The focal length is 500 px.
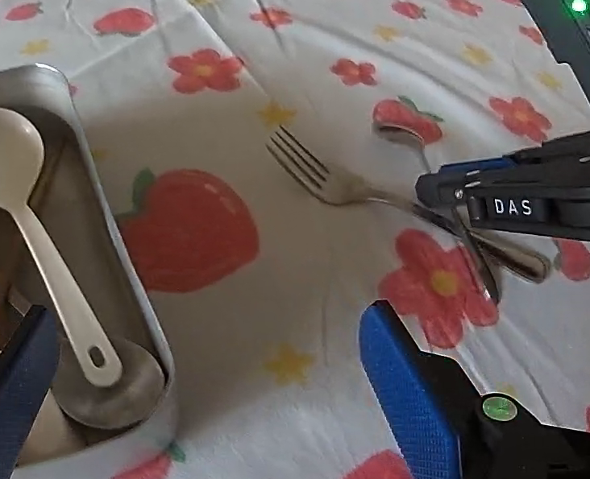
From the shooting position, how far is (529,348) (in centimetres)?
23.3

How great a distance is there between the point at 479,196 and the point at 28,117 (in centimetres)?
24.2

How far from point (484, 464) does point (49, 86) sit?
261mm

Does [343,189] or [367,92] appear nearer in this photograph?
[343,189]

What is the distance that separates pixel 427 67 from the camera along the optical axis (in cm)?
37.0

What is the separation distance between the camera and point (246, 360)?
0.694ft

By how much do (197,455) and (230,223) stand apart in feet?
0.391

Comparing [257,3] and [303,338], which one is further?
[257,3]

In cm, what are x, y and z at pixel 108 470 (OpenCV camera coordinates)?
(-6.3, 8.6, 15.6)

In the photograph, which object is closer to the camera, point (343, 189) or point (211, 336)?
point (211, 336)

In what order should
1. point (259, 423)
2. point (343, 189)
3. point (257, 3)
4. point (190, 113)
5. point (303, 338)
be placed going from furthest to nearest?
point (257, 3)
point (190, 113)
point (343, 189)
point (303, 338)
point (259, 423)

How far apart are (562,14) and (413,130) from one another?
0.175 meters

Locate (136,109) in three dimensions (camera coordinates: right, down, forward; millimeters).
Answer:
(-100, -83, 298)

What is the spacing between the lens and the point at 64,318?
18.5 centimetres

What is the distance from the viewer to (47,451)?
0.161 metres

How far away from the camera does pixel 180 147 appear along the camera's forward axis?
282mm

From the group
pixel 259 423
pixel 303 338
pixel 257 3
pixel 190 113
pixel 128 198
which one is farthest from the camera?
pixel 257 3

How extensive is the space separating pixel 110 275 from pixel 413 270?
0.498 ft

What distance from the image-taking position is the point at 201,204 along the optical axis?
25.9 cm

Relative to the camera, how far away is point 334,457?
192 mm

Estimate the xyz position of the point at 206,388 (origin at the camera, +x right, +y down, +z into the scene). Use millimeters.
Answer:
(-35, 64, 201)

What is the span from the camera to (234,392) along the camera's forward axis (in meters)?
0.203

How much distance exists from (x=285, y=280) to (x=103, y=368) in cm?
9.5
